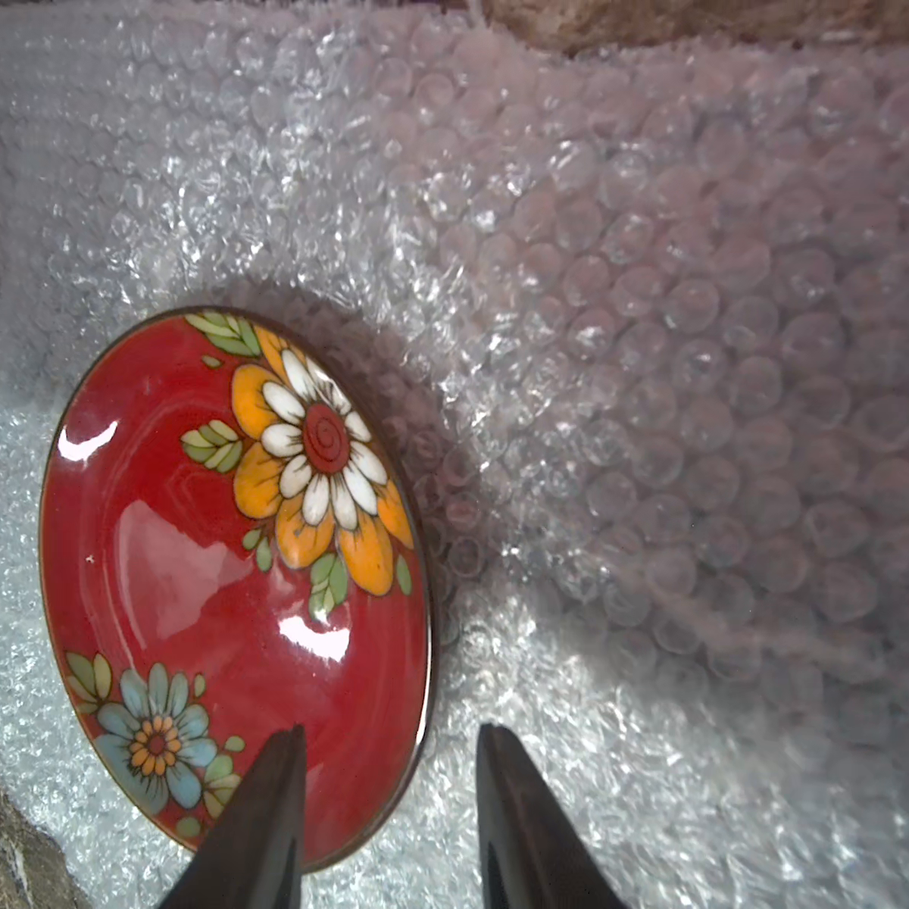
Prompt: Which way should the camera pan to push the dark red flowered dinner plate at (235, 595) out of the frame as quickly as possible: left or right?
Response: right

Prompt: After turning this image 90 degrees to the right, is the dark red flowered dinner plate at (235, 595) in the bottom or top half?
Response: top

